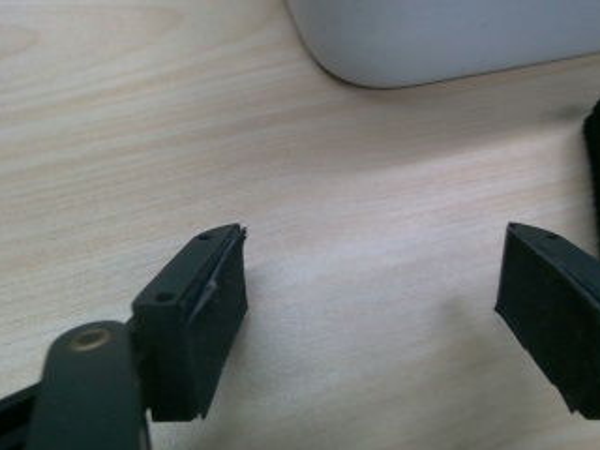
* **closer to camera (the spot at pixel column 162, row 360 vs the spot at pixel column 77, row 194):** spot at pixel column 162, row 360
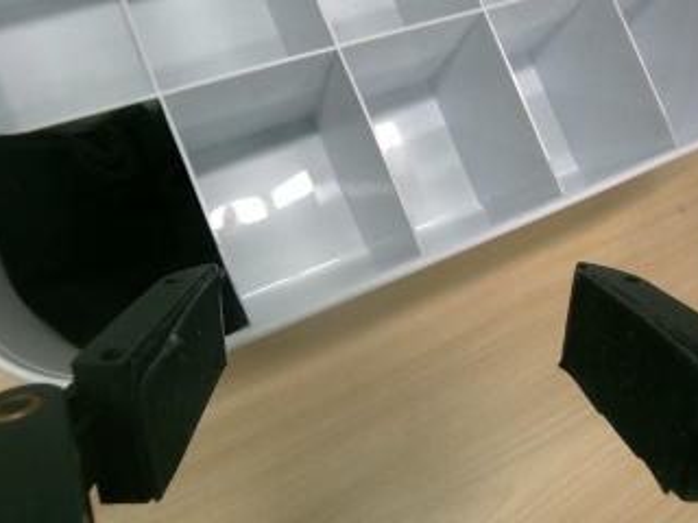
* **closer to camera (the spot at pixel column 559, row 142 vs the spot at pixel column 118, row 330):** spot at pixel column 118, row 330
